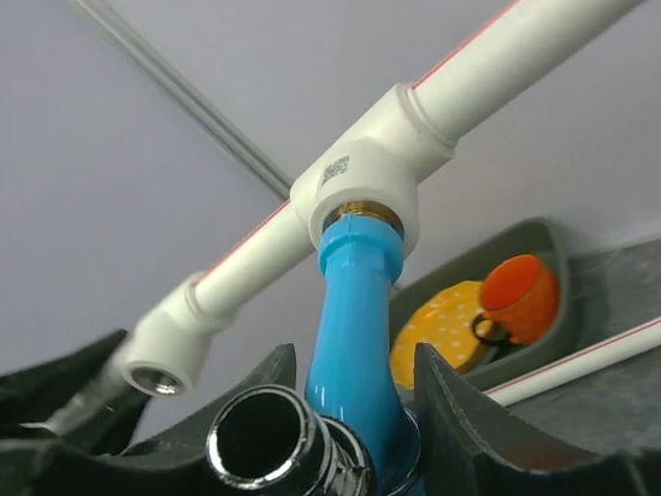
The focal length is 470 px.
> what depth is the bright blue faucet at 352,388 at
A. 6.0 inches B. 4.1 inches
B
